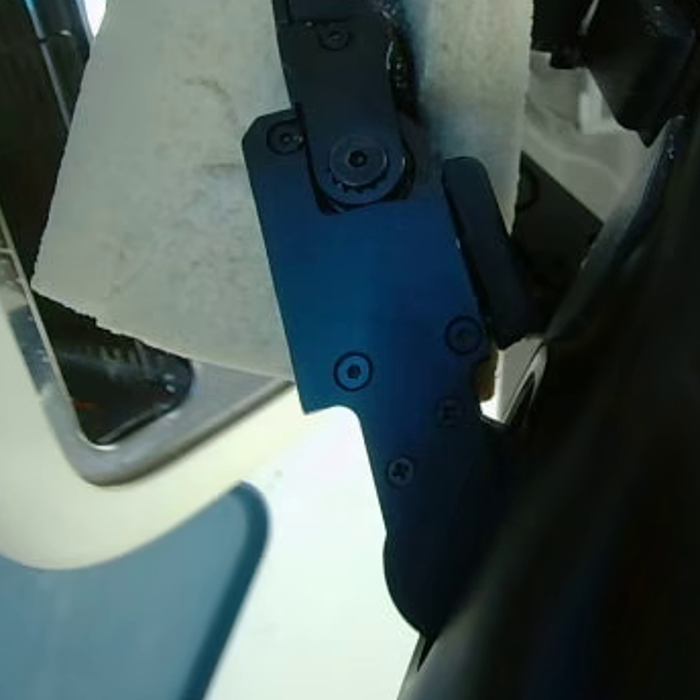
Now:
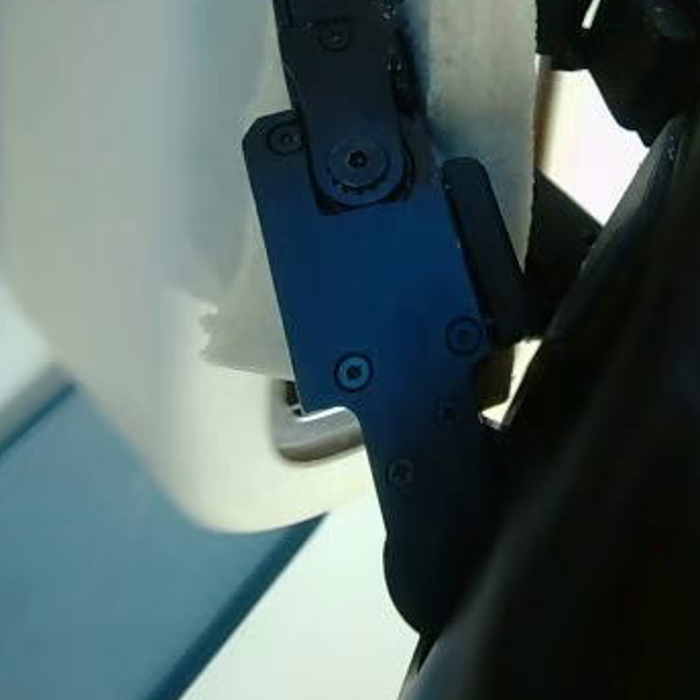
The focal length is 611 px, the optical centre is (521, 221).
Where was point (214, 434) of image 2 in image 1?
[4, 482]
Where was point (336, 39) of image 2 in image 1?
on the gripper
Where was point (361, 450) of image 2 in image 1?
[184, 451]
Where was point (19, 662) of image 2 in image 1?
out of view
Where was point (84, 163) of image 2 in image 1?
out of view
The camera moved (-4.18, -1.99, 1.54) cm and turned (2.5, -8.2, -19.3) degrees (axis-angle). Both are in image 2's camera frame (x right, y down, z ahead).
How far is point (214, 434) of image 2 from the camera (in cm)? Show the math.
Match in image 1: (4, 482)
Lens distortion: too large to triangulate
Estimated depth ≈ 13.1 cm
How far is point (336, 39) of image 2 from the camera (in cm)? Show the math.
Match in image 1: it moves with the camera, so can't triangulate
Estimated depth ≈ 7.8 cm
